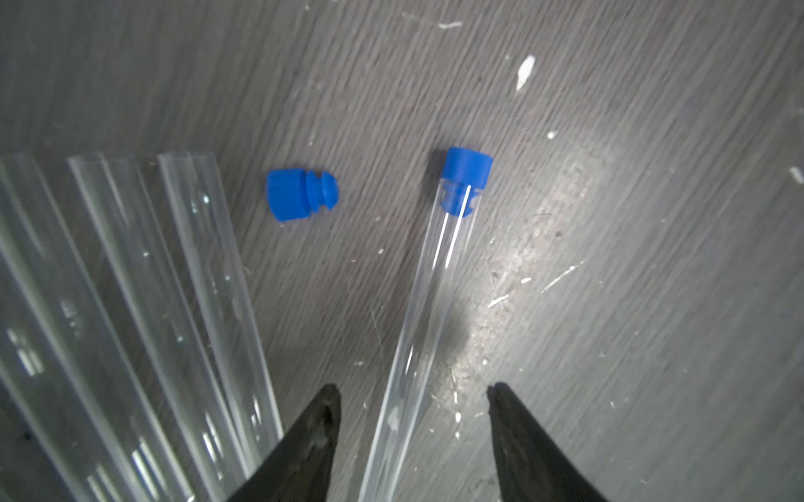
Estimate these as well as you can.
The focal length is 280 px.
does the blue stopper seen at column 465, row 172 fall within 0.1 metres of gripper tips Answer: yes
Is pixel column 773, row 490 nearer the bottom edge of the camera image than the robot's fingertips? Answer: yes
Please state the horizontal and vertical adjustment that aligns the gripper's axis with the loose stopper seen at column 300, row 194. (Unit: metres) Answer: left: 0.033 metres / up: 0.061 metres
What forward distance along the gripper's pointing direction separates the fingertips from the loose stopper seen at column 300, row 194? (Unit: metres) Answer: 0.024 metres
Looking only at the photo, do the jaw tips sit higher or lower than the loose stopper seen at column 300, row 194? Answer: lower
